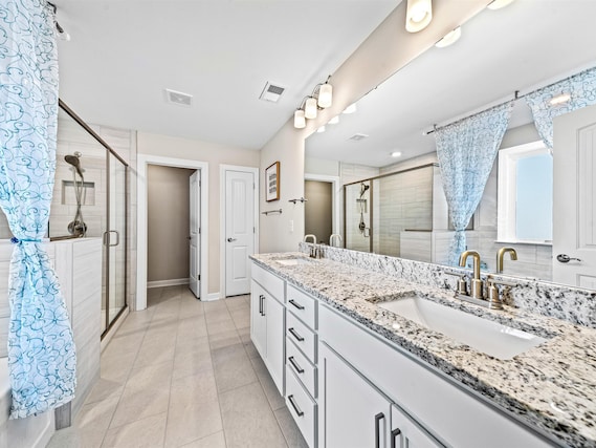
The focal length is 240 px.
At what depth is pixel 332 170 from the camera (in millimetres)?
2042

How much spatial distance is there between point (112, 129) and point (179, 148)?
74 cm

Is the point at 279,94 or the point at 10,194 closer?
the point at 10,194

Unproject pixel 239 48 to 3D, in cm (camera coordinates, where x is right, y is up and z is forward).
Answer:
(-40, 121, 169)

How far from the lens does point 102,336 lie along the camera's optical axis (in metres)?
2.21

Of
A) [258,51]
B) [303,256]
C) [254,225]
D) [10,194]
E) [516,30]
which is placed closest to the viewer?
[516,30]

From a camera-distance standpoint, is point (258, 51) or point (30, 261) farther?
point (258, 51)

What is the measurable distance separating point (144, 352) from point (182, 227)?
273 centimetres

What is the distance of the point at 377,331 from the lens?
0.74 metres

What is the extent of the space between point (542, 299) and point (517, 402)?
58cm

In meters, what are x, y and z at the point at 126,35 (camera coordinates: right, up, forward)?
(-1.09, 1.21, 1.58)

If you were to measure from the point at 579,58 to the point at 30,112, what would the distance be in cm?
216

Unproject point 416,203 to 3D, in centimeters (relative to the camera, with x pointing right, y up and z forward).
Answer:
(66, 12, 135)

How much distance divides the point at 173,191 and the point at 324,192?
3389 mm

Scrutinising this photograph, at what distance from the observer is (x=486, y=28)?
0.99 meters

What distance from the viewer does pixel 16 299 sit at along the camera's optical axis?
1113 millimetres

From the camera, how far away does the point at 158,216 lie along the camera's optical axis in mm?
4356

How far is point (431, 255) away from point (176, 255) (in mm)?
4362

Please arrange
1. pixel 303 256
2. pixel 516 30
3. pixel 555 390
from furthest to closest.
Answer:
1. pixel 303 256
2. pixel 516 30
3. pixel 555 390

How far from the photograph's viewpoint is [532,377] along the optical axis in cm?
48

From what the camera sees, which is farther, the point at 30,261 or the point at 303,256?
the point at 303,256

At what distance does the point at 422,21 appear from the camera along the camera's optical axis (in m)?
1.21

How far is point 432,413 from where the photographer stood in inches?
22.6
